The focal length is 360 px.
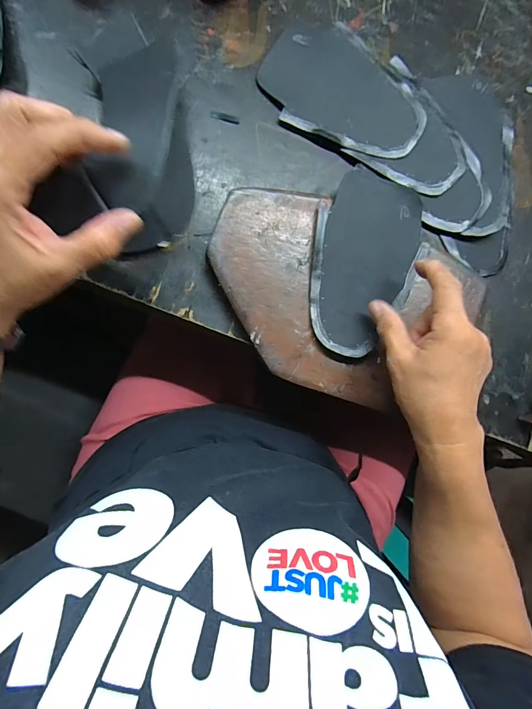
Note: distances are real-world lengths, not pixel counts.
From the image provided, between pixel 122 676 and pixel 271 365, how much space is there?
0.227 m

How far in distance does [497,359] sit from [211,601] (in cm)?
36.9

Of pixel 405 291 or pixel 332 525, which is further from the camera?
pixel 405 291

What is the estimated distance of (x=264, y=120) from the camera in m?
0.351

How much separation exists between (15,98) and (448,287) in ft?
1.004

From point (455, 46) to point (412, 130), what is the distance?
126 millimetres

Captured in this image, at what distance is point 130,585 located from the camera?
0.585 feet

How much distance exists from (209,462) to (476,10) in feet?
1.798

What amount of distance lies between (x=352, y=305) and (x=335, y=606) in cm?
23.7

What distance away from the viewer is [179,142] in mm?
337

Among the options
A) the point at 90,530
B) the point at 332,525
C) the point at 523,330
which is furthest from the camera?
the point at 523,330

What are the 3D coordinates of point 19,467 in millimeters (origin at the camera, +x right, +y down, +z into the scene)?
(-350, 160, 513)

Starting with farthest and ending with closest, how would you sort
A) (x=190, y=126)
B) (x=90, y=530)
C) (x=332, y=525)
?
(x=190, y=126)
(x=332, y=525)
(x=90, y=530)

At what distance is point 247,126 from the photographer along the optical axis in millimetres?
350

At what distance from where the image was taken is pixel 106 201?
9.27 inches

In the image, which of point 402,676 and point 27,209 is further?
point 27,209

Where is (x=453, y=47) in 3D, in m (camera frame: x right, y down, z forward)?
(0.203, -0.331, 0.390)

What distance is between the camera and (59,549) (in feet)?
0.637

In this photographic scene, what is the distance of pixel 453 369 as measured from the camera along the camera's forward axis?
0.869 feet

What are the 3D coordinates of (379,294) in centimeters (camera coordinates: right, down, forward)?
(10.9, -5.7, 34.5)

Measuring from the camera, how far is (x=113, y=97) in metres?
0.261

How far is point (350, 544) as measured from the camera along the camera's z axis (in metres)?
0.241

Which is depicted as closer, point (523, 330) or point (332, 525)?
point (332, 525)
